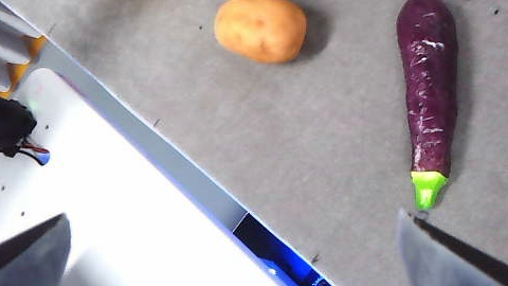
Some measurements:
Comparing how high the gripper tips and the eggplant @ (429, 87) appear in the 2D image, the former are lower.
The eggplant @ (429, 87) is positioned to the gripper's right.
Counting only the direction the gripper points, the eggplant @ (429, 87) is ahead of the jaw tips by 9.2 in.
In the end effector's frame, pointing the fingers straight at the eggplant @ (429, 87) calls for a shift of 5.6 in to the right and 1.0 in down.
